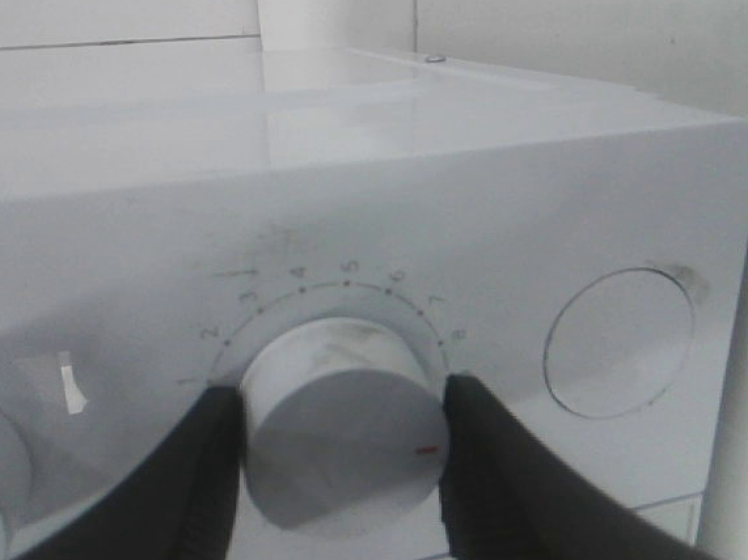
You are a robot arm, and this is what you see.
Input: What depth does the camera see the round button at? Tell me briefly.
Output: Maybe 13.5 cm.
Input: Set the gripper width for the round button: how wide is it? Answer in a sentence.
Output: I'd say 3.4 cm.
